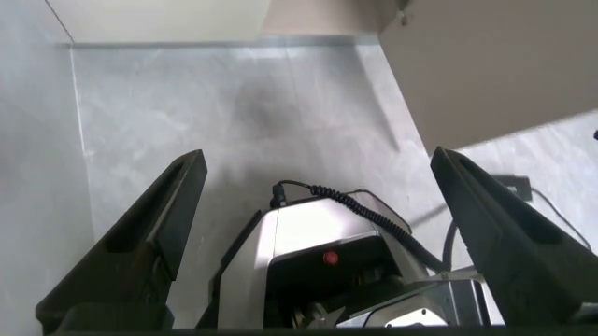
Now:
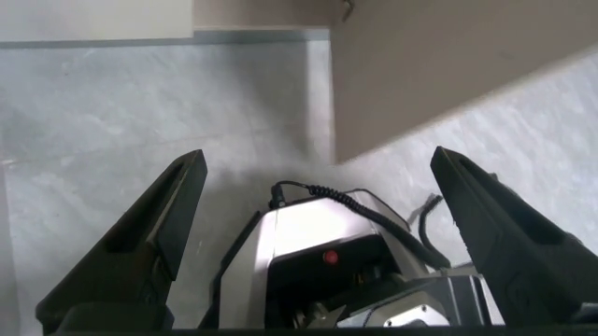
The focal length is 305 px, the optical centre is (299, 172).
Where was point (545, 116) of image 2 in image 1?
[572, 122]
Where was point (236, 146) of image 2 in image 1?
[290, 144]
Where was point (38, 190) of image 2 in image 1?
[114, 181]
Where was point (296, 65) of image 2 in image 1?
[343, 69]
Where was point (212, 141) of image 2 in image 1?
[268, 140]
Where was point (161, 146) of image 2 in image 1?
[222, 142]
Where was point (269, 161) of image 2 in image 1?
[319, 160]
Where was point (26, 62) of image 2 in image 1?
[104, 61]
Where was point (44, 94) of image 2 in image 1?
[119, 92]
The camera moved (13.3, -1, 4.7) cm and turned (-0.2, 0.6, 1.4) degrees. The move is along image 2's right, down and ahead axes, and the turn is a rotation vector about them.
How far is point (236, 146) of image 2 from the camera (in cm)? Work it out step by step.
In image 1: (290, 144)
Lens distortion: small
With the camera's turn undone = (290, 144) rotated by (0.2, -0.6, -1.4) degrees = (286, 143)
Shift in x = 286 - 236 = 50 px
Pixels from centre = 286 - 299 = -13 px
Depth = (focal length × move right - pixels from centre × move ahead) / shift = (305 × 13.3 - (-13) × 4.7) / 50 = (4056.5 - (-61.1)) / 50 = 4117.6 / 50 = 82.4 cm
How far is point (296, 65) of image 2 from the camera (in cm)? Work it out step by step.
In image 1: (343, 69)
Lens distortion: small
With the camera's turn undone = (343, 69) rotated by (0.2, -0.6, -1.4) degrees = (337, 67)
Shift in x = 337 - 296 = 41 px
Pixels from centre = 337 - 299 = 38 px
Depth = (focal length × move right - pixels from centre × move ahead) / shift = (305 × 13.3 - 38 × 4.7) / 41 = (4056.5 - 178.6) / 41 = 3877.9 / 41 = 94.6 cm
